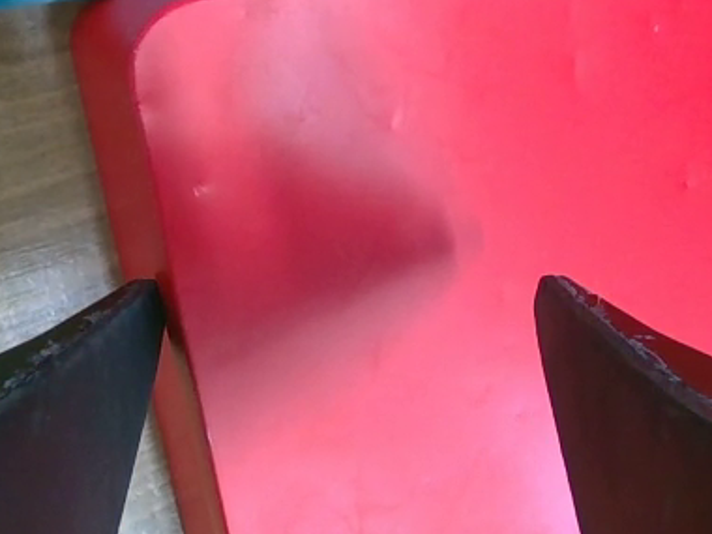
camera range to the surface at (415, 415): 0.168m
how much farther the surface at (667, 32) is than the surface at (188, 0): 0.060m
spatial distance the surface at (667, 32) to the surface at (186, 223): 0.128m
